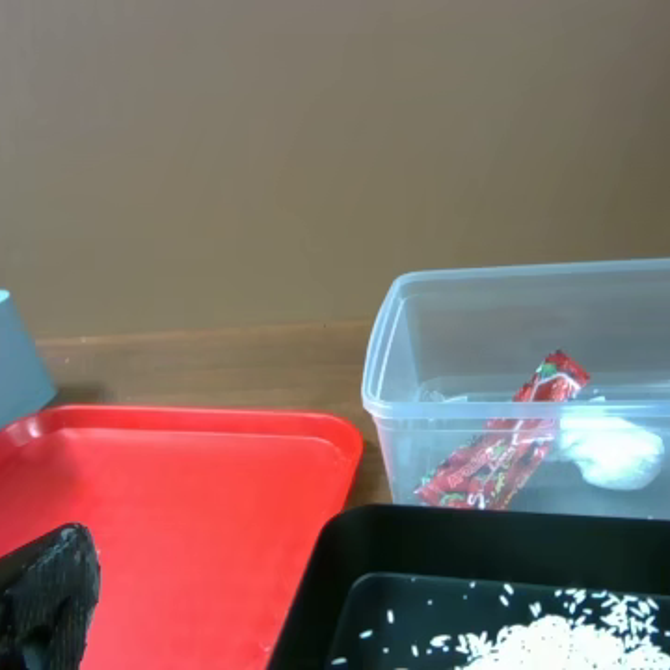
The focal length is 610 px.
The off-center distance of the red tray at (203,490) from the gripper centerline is 12.4cm to the left.
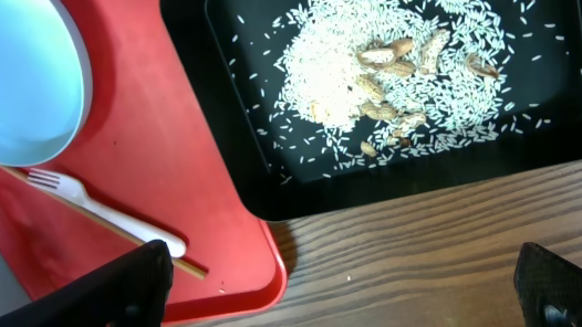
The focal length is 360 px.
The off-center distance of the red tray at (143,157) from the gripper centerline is 17.8cm to the left.
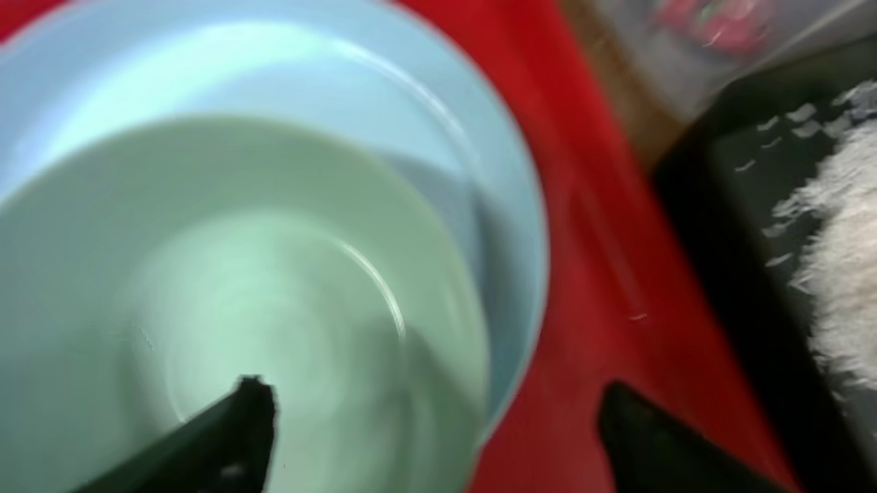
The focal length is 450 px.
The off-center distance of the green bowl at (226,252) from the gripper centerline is 6.9cm to the left.
